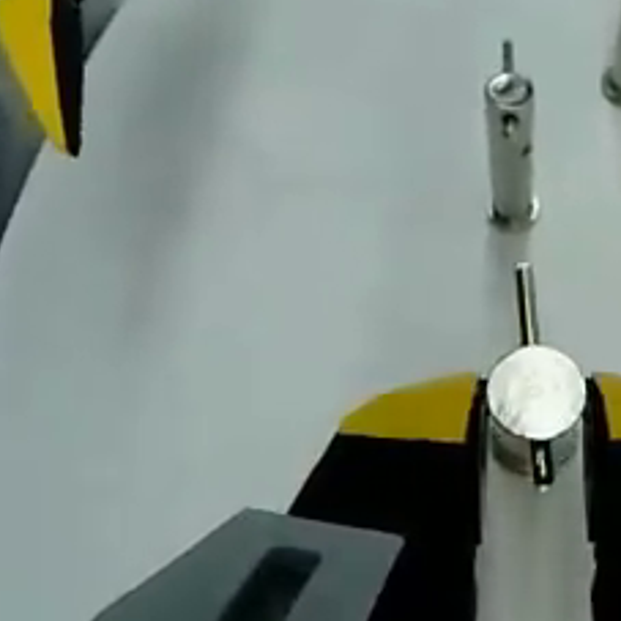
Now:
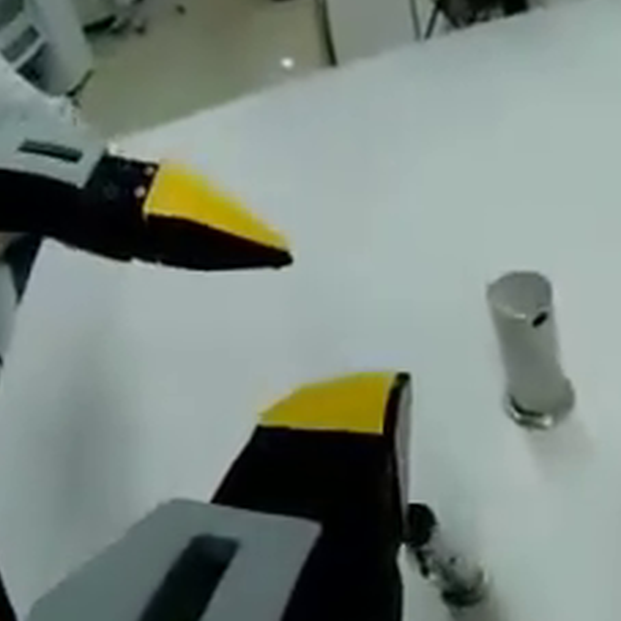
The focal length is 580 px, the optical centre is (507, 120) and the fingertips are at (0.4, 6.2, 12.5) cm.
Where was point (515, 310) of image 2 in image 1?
out of view
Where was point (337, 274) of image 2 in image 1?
out of view
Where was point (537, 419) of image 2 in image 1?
out of view
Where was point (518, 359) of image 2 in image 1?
out of view
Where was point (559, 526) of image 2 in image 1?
[614, 194]
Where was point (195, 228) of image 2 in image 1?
out of view
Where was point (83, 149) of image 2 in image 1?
out of view
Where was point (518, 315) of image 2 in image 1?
out of view
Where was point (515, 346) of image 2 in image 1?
out of view
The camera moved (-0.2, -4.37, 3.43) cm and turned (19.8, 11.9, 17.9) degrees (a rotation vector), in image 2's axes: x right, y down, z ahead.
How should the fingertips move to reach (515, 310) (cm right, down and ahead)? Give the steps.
Same point in image 1: out of view, so can't triangulate
Depth ≈ 16.1 cm
Right of the camera ≈ 0.2 cm
Down from the camera ≈ 5.5 cm
Offset = (right, down, depth) - fingertips = (0.2, 5.5, 16.1) - (0.4, 6.2, 12.5) = (-0.2, -0.7, 3.6) cm
Between the fingers? no
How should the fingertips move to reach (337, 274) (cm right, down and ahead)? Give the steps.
Same point in image 1: out of view, so can't triangulate
Depth ≈ 26.9 cm
Right of the camera ≈ -8.3 cm
Down from the camera ≈ 7.6 cm
Offset = (right, down, depth) - fingertips = (-8.3, 7.6, 26.9) - (0.4, 6.2, 12.5) = (-8.7, 1.4, 14.4) cm
Between the fingers? no
